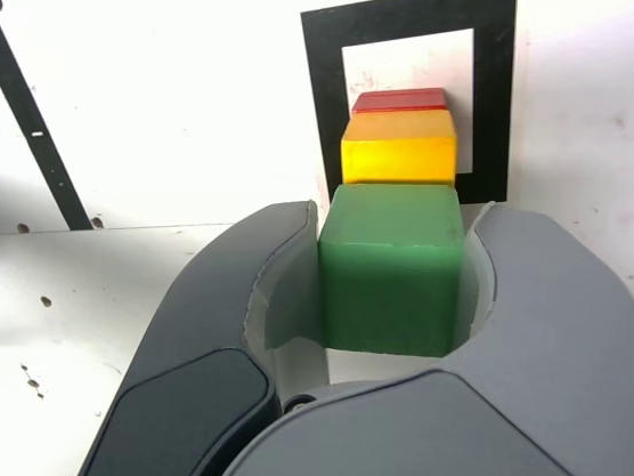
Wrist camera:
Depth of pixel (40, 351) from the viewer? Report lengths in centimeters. 39 cm
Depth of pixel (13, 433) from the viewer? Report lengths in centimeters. 47 cm
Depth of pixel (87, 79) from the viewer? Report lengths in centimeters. 25 cm
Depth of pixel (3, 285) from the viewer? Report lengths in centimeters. 35 cm
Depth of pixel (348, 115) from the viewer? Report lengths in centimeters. 24 cm
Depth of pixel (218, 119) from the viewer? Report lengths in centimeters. 25 cm
